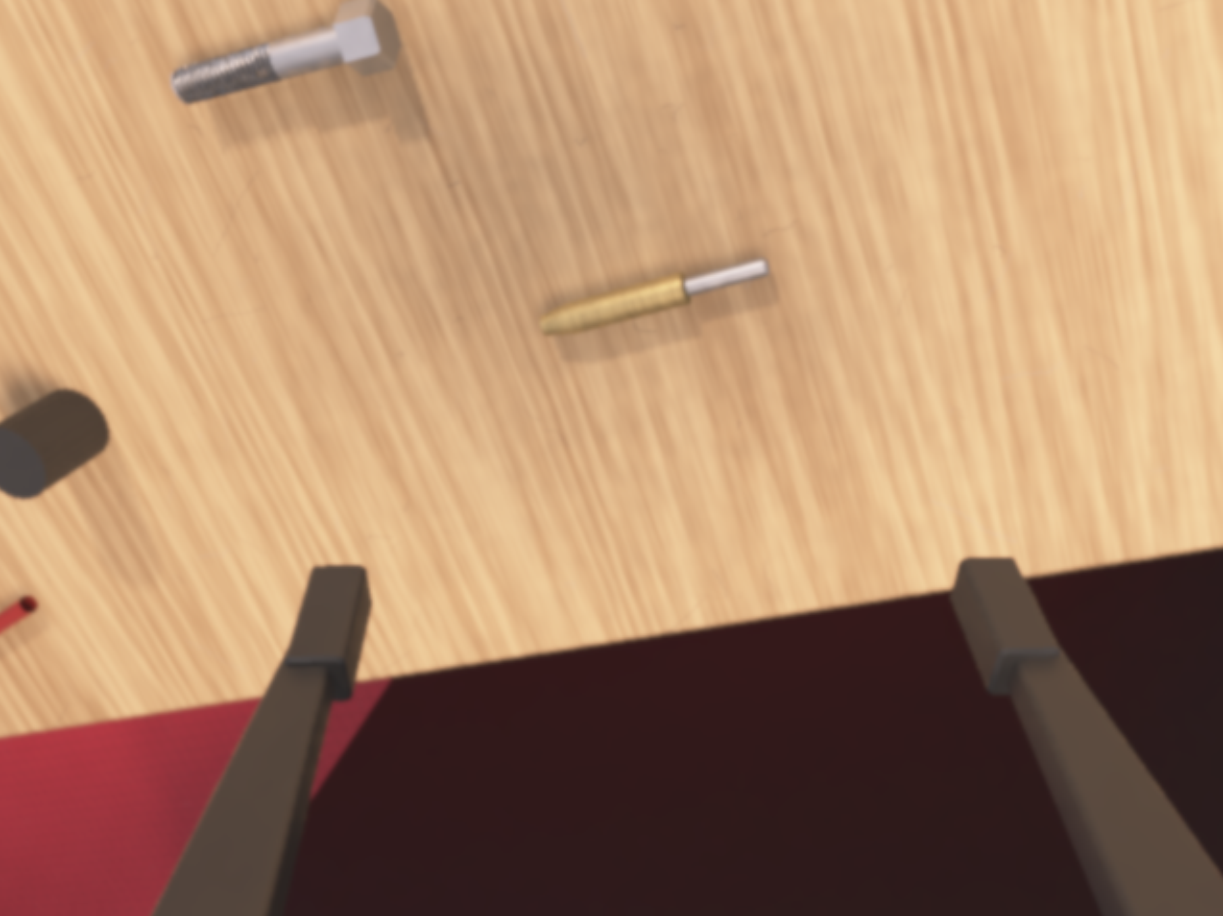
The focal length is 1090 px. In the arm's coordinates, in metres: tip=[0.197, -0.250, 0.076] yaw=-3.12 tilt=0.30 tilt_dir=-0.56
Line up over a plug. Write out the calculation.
Plug: at (646, 298)
Where the gripper would land: (749, 335)
Offset right in the picture ≈ -0.022 m
Offset up in the picture ≈ 0.009 m
Picture right, in the arm's axes = (cos(yaw), sin(yaw)) = (cos(-3.12), sin(-3.12)) = (-1.000, -0.022)
Picture up, in the arm's axes = (-sin(yaw), cos(yaw)) = (0.022, -1.000)
Move = offset right * picture right + offset up * picture up = -0.022 * (-1.000, -0.022) + 0.009 * (0.022, -1.000) = (0.022, -0.009) m
New position = tip + move = (0.197, -0.250) + (0.022, -0.009) = (0.219, -0.259) m
Distance to move = sqrt(0.022^2 + (-0.009)^2) = 0.024 m
Lined up already (within 0.02 m)? 0.024 >= 0.02, so no
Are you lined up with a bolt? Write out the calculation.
Bolt: at (298, 54)
Where the gripper would land: (749, 335)
Offset right in the picture ≈ -0.095 m
Offset up in the picture ≈ 0.057 m
Picture right, in the arm's axes = (cos(yaw), sin(yaw)) = (cos(-3.12), sin(-3.12)) = (-1.000, -0.022)
Picture up, in the arm's axes = (-sin(yaw), cos(yaw)) = (0.022, -1.000)
Move = offset right * picture right + offset up * picture up = -0.095 * (-1.000, -0.022) + 0.057 * (0.022, -1.000) = (0.096, -0.055) m
New position = tip + move = (0.197, -0.250) + (0.096, -0.055) = (0.293, -0.305) m
Distance to move = sqrt(0.096^2 + (-0.055)^2) = 0.111 m
Lined up (within 0.02 m)? 0.111 >= 0.02, so no
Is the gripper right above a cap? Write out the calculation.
Cap: at (43, 444)
Where the gripper would land: (749, 335)
Offset right in the picture ≈ -0.172 m
Offset up in the picture ≈ -0.033 m
Picture right, in the arm's axes = (cos(yaw), sin(yaw)) = (cos(-3.12), sin(-3.12)) = (-1.000, -0.022)
Picture up, in the arm's axes = (-sin(yaw), cos(yaw)) = (0.022, -1.000)
Move = offset right * picture right + offset up * picture up = -0.172 * (-1.000, -0.022) + (-0.033) * (0.022, -1.000) = (0.171, 0.037) m
New position = tip + move = (0.197, -0.250) + (0.171, 0.037) = (0.368, -0.213) m
Distance to move = sqrt(0.171^2 + 0.037^2) = 0.175 m
Lined up (within 0.02 m)? 0.175 >= 0.02, so no
